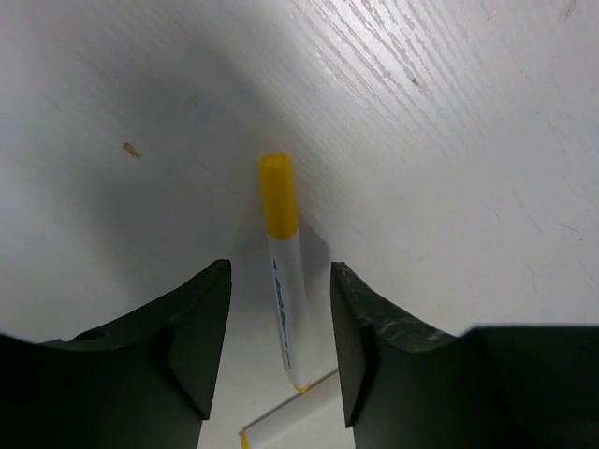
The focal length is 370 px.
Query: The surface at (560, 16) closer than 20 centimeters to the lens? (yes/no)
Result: Yes.
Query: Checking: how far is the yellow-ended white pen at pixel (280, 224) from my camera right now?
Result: 13.9 centimeters.
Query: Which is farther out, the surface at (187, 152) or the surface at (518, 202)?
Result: The surface at (518, 202).
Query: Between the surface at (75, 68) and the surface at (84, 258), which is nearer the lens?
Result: The surface at (75, 68).
